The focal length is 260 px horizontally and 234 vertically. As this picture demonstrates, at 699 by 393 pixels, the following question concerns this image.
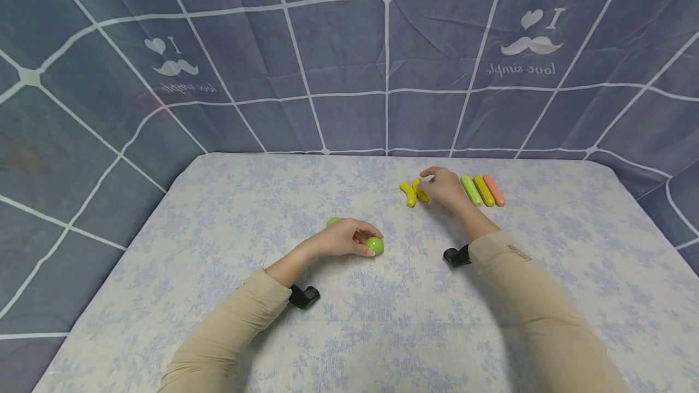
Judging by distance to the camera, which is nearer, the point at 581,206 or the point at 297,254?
the point at 297,254

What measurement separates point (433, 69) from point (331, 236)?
1.232ft

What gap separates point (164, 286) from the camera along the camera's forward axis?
1.463ft

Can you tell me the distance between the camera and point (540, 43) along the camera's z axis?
41.7 cm

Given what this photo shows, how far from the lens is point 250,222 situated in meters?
0.53

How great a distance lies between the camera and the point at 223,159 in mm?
653

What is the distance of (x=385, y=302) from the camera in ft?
1.37

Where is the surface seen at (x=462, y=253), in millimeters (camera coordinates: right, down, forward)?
(177, 105, 418)

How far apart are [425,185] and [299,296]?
0.30m

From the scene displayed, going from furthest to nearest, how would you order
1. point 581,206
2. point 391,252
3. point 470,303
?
point 581,206
point 391,252
point 470,303

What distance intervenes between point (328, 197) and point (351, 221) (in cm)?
15.3

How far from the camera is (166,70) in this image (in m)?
0.49

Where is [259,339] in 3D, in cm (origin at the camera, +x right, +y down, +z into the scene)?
(-14.0, 24.1, 38.9)

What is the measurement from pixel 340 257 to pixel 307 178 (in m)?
0.23

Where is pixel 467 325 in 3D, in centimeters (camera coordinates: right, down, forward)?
(17.3, 21.9, 39.0)

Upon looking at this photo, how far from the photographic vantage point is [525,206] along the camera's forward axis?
1.746ft

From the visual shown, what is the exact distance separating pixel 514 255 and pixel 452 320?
155 mm

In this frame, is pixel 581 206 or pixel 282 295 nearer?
pixel 282 295

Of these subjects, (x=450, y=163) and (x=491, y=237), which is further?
(x=450, y=163)

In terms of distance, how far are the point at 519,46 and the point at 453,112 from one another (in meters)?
0.15

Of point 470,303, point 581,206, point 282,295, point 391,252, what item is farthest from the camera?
point 581,206

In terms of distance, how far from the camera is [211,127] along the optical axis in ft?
1.98

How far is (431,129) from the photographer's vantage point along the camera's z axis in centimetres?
57.1
